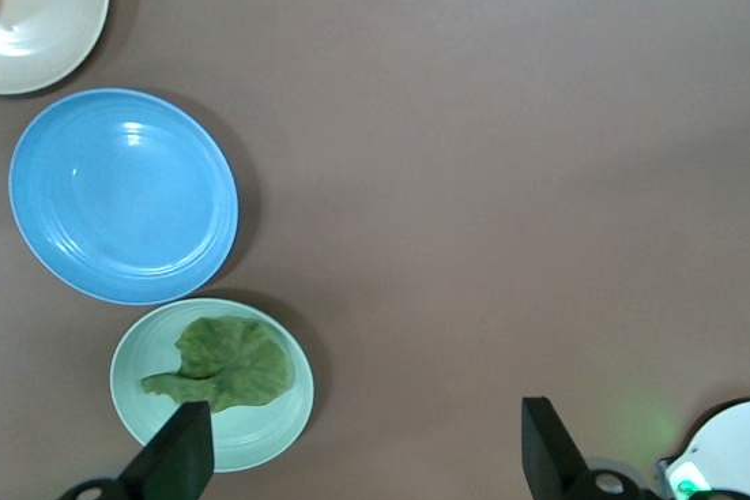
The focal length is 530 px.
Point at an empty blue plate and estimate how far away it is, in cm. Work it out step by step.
Position in the image: (123, 194)
Edge pixels: (10, 196), (236, 196)
Span in pixels = 236 - 10 = 226 px
Actual span ≈ 19.6 cm
Depth = focal length · actual span / span in pixels = 530 · 19.6 / 226 = 46.0 cm
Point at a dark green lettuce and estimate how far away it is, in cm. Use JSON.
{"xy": [225, 365], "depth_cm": 52.7}
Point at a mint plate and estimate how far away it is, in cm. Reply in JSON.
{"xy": [293, 409], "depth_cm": 53.9}
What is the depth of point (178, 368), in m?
0.533
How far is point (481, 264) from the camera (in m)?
0.520
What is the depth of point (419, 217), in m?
0.504
